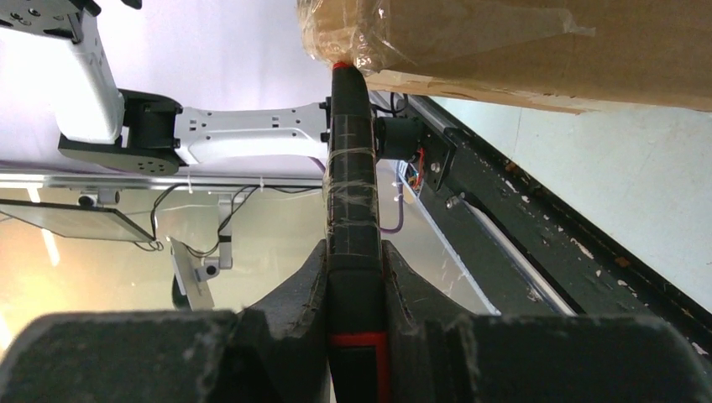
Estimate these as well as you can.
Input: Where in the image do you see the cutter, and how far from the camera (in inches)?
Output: (x=351, y=168), 4.9 inches
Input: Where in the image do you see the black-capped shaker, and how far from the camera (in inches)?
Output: not found
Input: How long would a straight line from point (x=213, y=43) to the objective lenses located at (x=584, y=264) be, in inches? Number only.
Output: no objective lenses visible
